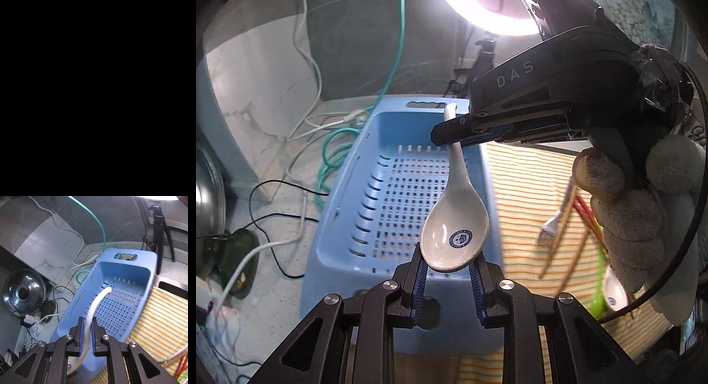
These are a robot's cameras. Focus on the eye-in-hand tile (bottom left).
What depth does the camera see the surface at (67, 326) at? Around 25.8 centimetres
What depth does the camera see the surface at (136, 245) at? Around 29.6 centimetres
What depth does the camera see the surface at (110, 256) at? Around 26.7 centimetres
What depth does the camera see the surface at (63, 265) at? Around 43.7 centimetres
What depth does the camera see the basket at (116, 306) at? Around 25.9 centimetres
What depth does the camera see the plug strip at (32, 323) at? Around 38.1 centimetres
